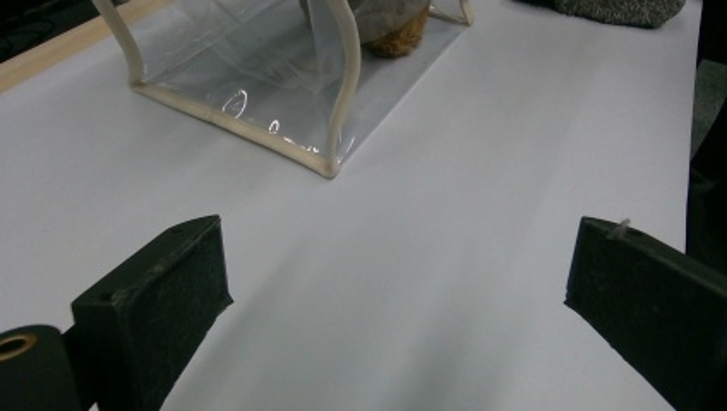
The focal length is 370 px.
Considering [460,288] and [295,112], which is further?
[295,112]

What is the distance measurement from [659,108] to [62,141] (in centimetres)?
47.6

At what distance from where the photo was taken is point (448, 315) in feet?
0.657

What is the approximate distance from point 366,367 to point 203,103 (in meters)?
0.243

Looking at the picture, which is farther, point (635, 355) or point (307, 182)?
point (307, 182)

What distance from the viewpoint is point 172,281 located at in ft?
0.230

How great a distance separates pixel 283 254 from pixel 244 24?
0.915ft

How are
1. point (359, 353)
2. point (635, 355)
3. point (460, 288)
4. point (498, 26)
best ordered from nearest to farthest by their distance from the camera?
1. point (635, 355)
2. point (359, 353)
3. point (460, 288)
4. point (498, 26)

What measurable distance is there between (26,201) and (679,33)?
58.7 centimetres

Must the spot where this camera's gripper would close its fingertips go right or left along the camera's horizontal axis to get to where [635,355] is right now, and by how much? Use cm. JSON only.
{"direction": "right", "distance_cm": 4.4}

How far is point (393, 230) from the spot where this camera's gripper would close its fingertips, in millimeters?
121

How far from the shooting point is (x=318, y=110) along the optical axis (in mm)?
302

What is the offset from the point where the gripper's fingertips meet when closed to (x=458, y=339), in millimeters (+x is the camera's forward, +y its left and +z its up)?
(79, -40, -62)

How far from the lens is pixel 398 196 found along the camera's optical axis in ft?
0.821

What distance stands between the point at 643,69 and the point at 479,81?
15.6 cm

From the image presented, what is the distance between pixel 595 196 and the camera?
0.249 metres

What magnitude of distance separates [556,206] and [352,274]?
14.2 centimetres

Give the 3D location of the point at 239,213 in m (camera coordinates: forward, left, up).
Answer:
(0.241, 0.081, -0.005)

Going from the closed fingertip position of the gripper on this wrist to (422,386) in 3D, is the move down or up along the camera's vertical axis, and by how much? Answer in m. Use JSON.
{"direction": "down", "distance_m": 0.079}

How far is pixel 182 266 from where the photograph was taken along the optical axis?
73mm

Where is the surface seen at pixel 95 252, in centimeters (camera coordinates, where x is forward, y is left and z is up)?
(22.3, 16.2, -2.8)

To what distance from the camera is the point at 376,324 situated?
7.76 inches

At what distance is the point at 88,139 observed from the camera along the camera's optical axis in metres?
0.283

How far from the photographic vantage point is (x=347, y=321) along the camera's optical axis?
0.198 meters

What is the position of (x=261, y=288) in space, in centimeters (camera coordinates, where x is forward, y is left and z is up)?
(21.0, 5.8, -4.7)

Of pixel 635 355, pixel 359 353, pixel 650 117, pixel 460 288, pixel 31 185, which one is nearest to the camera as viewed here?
pixel 635 355

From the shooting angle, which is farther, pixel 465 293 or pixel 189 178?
pixel 189 178
